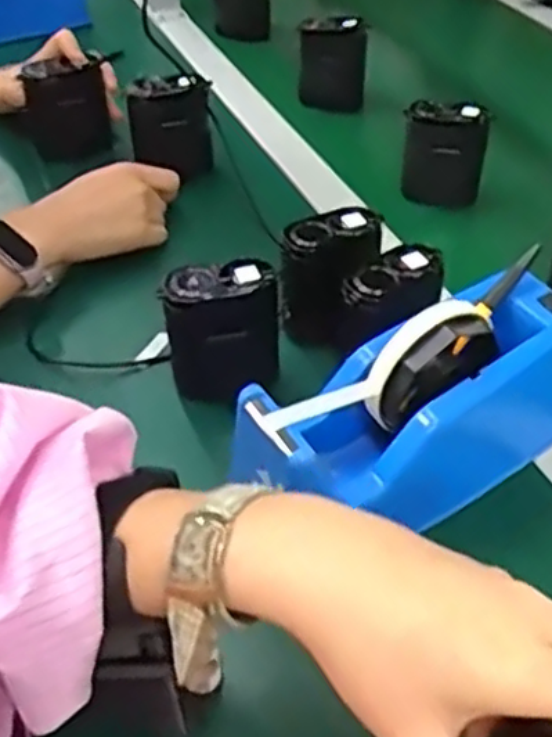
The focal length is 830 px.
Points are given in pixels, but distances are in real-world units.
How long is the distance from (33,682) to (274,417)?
147mm

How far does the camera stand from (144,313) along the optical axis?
62.8 centimetres

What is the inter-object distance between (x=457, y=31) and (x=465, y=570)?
3.841ft

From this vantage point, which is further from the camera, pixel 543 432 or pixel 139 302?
pixel 139 302

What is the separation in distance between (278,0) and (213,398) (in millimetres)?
1479

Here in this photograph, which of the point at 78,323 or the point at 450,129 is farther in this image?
the point at 450,129

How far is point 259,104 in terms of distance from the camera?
0.774 metres

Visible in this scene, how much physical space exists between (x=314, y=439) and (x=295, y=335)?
0.123 metres

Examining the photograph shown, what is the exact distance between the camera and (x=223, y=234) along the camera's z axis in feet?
2.161

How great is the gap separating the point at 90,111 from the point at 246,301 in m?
0.353

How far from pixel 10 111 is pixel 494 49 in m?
0.780

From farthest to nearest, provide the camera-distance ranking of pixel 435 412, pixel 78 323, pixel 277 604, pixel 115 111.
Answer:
pixel 115 111
pixel 78 323
pixel 435 412
pixel 277 604

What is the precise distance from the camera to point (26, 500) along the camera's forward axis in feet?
1.055

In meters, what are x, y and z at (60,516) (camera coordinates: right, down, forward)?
(-0.079, 0.053, 0.319)

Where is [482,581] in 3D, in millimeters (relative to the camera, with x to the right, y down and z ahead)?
(73, 75, 301)

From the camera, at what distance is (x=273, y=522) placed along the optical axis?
311 mm

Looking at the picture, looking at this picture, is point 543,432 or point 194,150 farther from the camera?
point 194,150

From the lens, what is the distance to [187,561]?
0.302m

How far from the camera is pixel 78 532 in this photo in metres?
0.319

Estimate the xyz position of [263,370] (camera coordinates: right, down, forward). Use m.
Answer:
(-0.008, 0.001, 0.547)

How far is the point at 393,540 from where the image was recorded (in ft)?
1.010

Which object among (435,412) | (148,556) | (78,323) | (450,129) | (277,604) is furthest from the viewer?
(450,129)

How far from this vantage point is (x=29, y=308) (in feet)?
1.993
